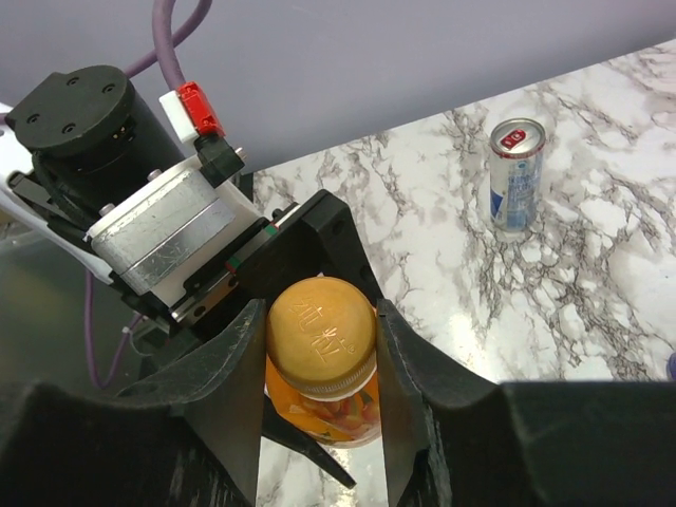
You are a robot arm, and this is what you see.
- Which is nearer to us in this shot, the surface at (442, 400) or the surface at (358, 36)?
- the surface at (442, 400)
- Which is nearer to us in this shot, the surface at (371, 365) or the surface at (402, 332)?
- the surface at (402, 332)
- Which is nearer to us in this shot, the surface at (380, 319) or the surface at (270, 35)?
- the surface at (380, 319)
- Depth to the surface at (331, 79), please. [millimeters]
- 636 millimeters
